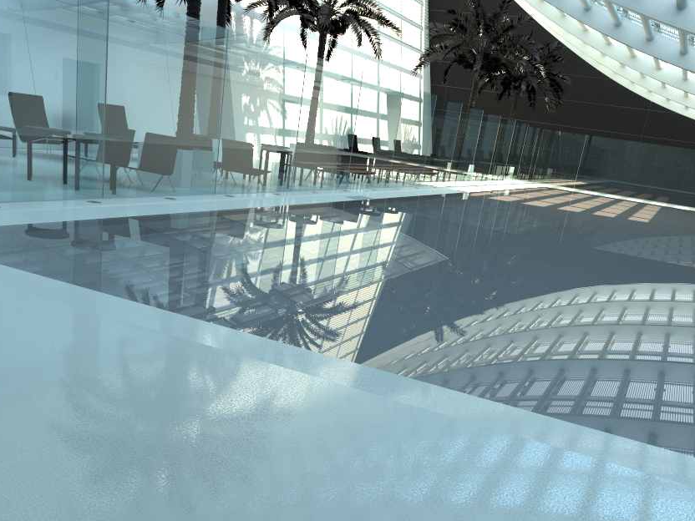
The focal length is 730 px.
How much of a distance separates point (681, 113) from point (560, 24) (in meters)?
13.0

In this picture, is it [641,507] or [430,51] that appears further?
[430,51]

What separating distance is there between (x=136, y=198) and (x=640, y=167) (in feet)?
106

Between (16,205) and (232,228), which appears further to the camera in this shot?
(232,228)

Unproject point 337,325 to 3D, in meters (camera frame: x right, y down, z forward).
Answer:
(-0.08, 0.51, 5.81)

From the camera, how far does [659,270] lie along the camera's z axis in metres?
12.1

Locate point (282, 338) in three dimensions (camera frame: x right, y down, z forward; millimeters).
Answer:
(-465, 556, 5216)

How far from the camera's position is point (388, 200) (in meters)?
17.5

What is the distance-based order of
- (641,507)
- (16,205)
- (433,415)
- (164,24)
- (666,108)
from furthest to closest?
1. (666,108)
2. (164,24)
3. (16,205)
4. (433,415)
5. (641,507)

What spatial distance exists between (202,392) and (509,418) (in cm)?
179

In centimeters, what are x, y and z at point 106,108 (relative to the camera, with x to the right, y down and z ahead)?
(-331, -204, 1044)

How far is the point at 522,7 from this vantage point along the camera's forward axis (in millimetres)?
40417

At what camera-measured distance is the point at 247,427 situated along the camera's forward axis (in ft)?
11.4

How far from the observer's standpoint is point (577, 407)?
15.2ft

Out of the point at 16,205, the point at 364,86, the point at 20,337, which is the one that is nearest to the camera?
the point at 20,337

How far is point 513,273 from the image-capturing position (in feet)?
31.7

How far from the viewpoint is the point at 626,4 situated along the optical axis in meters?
15.9

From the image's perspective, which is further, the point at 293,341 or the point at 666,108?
the point at 666,108

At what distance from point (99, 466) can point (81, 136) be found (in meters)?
8.04

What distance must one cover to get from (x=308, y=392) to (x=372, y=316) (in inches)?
88.6

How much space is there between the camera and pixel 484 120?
28.6 m

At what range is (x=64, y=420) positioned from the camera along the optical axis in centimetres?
324

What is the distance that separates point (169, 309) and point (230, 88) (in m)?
8.26
